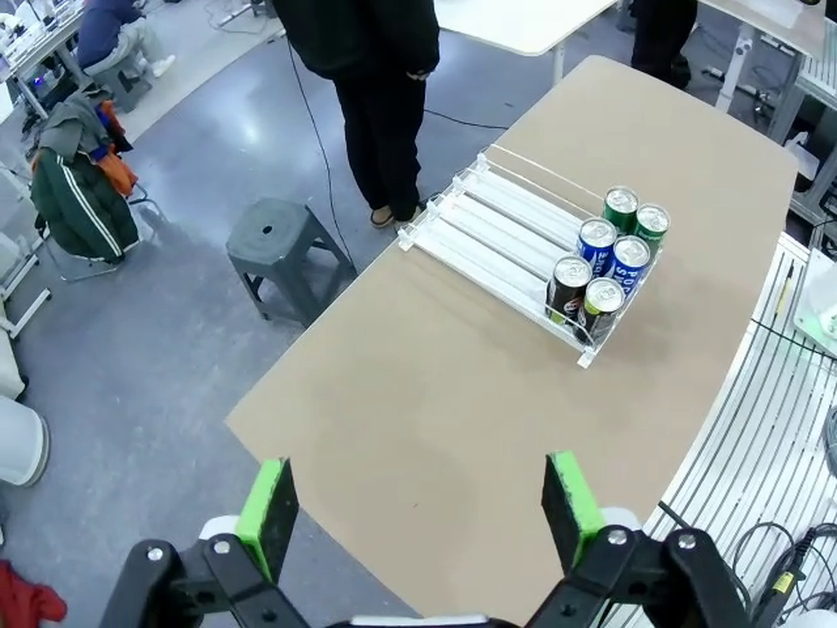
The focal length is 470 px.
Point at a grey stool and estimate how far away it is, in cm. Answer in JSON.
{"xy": [275, 234], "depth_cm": 148.7}
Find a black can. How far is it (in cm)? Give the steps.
Pixel: (573, 271)
Edges: (549, 282), (583, 295)
Size in pixels = sqrt((583 - 549)**2 + (295 - 282)**2) = 36 px
Physical size ~ 5.1 cm
Depth = focal length * physical size / size in pixels = 470 * 5.1 / 36 = 66.6 cm
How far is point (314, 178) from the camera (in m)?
2.18
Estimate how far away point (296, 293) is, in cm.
156.9
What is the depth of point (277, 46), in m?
2.93
